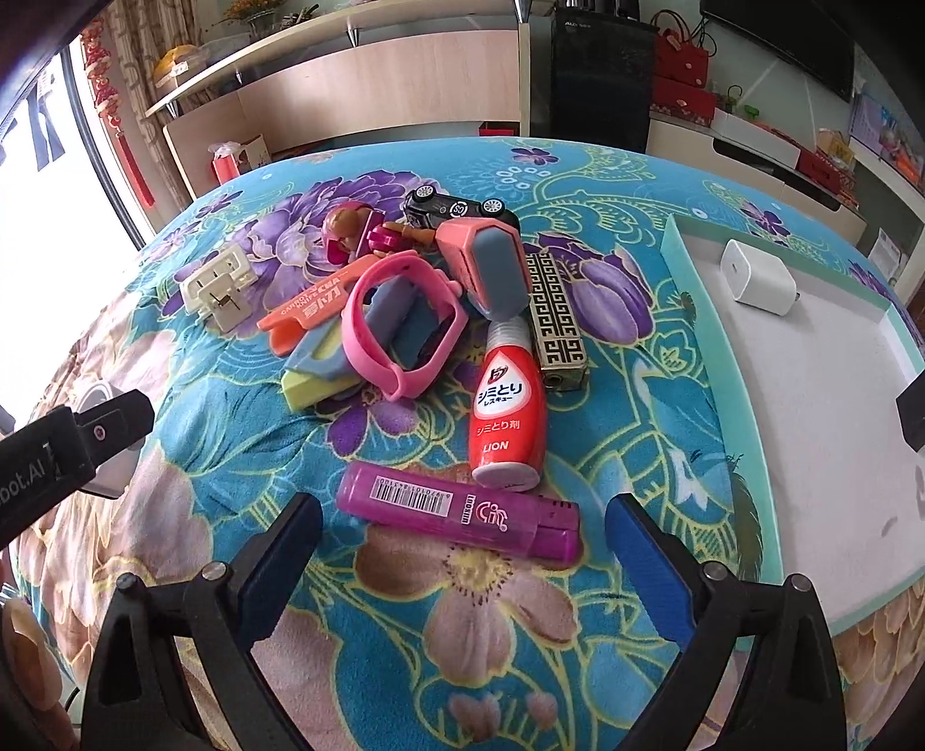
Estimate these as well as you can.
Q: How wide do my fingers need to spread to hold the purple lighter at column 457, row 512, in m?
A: 0.019 metres.
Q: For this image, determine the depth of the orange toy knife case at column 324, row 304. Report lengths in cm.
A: 14.9 centimetres.
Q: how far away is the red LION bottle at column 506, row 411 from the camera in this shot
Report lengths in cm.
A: 11.4 centimetres.
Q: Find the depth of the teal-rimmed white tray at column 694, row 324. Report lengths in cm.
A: 14.7 centimetres.
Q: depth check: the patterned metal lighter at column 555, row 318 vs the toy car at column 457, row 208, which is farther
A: The toy car.
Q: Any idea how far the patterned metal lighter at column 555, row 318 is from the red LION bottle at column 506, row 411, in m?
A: 0.055 metres.
